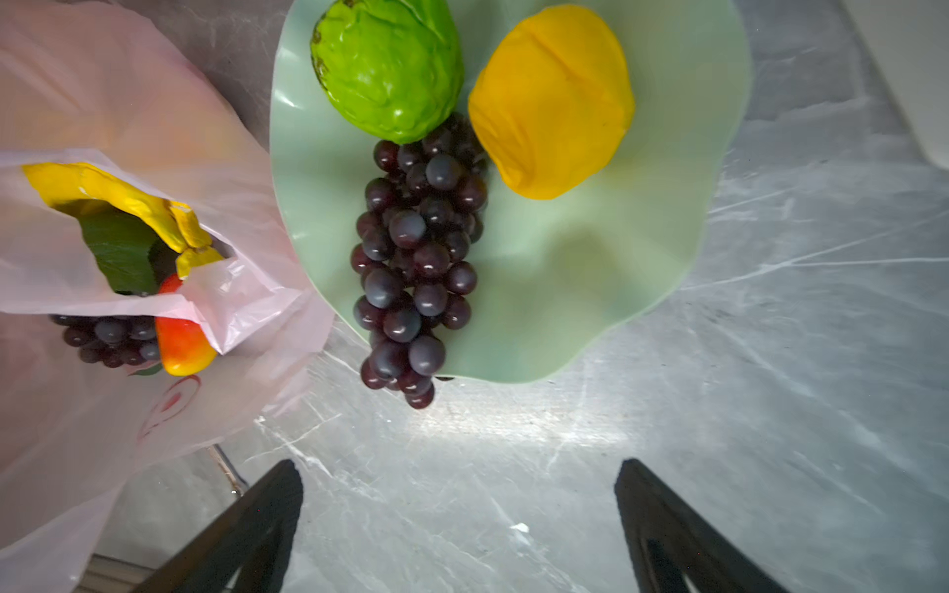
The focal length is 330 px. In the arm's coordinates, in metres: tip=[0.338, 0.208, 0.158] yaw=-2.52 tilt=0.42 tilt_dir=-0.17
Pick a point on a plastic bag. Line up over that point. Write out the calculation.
Plastic bag: at (70, 102)
Spot straight below the gripper: (509, 361)
Offset right in the image: about -0.204 m
Offset up in the image: about 0.121 m
Image right, in the arm's axes = (cos(yaw), sin(yaw)) = (cos(-2.52), sin(-2.52)) = (-0.813, -0.582)
Image up, in the arm's axes = (-sin(yaw), cos(yaw)) = (0.582, -0.813)
Move = offset right * image right + offset up * image up = -0.204 * (-0.813, -0.582) + 0.121 * (0.582, -0.813) = (0.236, 0.020) m
New position = tip + move = (0.338, 0.208) + (0.236, 0.020) = (0.574, 0.228) m
Length of the move = sqrt(0.236^2 + 0.020^2) = 0.237 m
Lined up before moving (within 0.02 m)? 0.237 >= 0.02, so no
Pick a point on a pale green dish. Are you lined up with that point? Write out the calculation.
Pale green dish: at (598, 285)
Spot straight below the gripper: (509, 361)
Offset right in the image: about 0.043 m
Offset up in the image: about 0.037 m
Image right, in the arm's axes = (cos(yaw), sin(yaw)) = (cos(-2.52), sin(-2.52)) = (-0.813, -0.582)
Image up, in the arm's axes = (-sin(yaw), cos(yaw)) = (0.582, -0.813)
Move = offset right * image right + offset up * image up = 0.043 * (-0.813, -0.582) + 0.037 * (0.582, -0.813) = (-0.013, -0.055) m
New position = tip + move = (0.338, 0.208) + (-0.013, -0.055) = (0.325, 0.153) m
Length of the move = sqrt((-0.013)^2 + (-0.055)^2) = 0.057 m
Lined up (within 0.02 m)? 0.057 >= 0.02, so no
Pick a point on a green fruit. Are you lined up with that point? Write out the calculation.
Green fruit: at (383, 46)
Spot straight below the gripper: (509, 361)
Offset right in the image: about -0.050 m
Offset up in the image: about 0.136 m
Image right, in the arm's axes = (cos(yaw), sin(yaw)) = (cos(-2.52), sin(-2.52)) = (-0.813, -0.582)
Image up, in the arm's axes = (-sin(yaw), cos(yaw)) = (0.582, -0.813)
Move = offset right * image right + offset up * image up = -0.050 * (-0.813, -0.582) + 0.136 * (0.582, -0.813) = (0.120, -0.081) m
New position = tip + move = (0.338, 0.208) + (0.120, -0.081) = (0.458, 0.127) m
Length of the move = sqrt(0.120^2 + (-0.081)^2) = 0.145 m
Lined up (within 0.02 m)? 0.145 >= 0.02, so no
